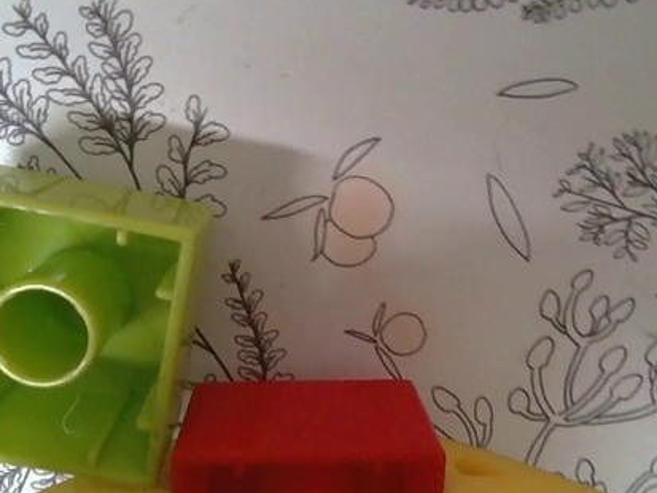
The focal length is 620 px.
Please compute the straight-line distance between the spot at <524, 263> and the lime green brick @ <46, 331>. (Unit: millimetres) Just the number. 68
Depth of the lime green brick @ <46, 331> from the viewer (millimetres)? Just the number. 82
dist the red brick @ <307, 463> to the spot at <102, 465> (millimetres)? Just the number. 28
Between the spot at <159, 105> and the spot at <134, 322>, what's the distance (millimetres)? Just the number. 31
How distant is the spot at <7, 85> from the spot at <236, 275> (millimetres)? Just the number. 41
